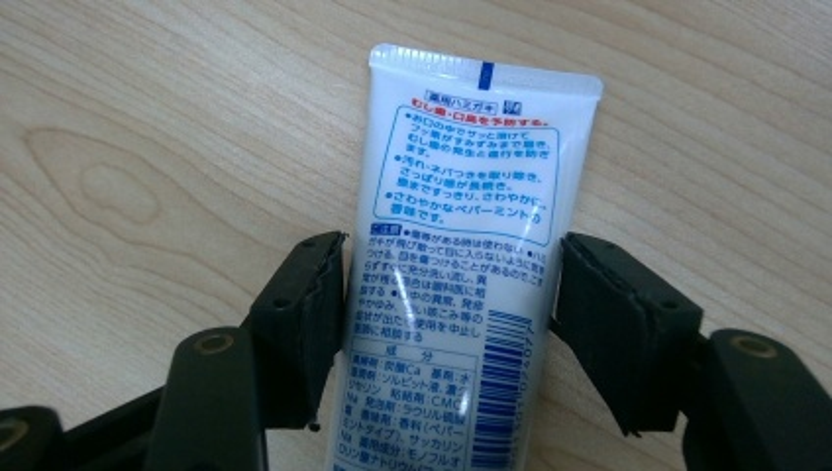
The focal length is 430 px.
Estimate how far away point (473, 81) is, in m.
0.09
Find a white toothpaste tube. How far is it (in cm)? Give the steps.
Pixel: (477, 130)
Edge pixels: (354, 257), (555, 278)
Size in the image = sqrt((555 - 354)^2 + (278 - 257)^2) = 202 px
Physical size ≈ 4.2 cm
Distance = focal length * physical size / size in the image = 430 * 4.2 / 202 = 8.9 cm
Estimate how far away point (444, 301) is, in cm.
8.0
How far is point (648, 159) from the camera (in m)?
0.12
